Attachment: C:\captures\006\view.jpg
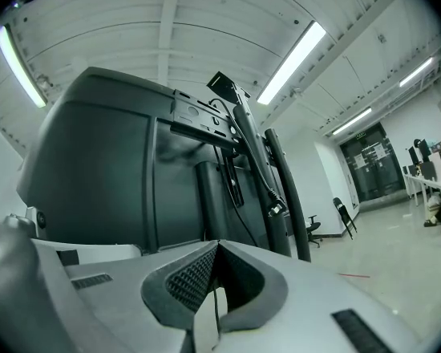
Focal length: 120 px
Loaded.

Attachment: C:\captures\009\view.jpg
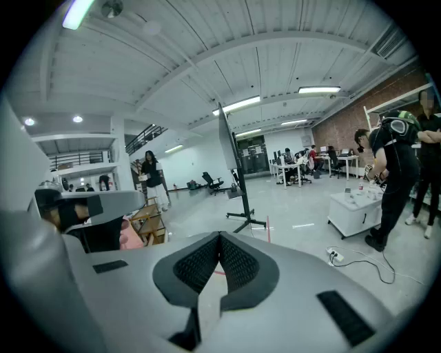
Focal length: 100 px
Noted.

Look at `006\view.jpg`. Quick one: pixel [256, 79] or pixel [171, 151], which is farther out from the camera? Pixel [256, 79]
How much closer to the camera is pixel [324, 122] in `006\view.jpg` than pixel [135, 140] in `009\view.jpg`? 239.2 cm
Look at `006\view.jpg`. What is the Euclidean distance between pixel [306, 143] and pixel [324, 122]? ~89.9 cm
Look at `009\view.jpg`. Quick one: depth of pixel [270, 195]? ~289.1 cm
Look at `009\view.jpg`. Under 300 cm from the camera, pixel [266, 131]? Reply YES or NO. NO
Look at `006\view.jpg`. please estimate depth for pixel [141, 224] ~18.6 cm
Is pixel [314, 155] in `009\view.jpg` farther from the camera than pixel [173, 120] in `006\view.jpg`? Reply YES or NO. YES
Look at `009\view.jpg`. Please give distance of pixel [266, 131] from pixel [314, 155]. ~275.7 cm
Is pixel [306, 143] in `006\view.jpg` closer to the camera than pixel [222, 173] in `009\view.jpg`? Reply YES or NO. YES
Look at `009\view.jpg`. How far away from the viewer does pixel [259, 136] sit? ~559.1 cm
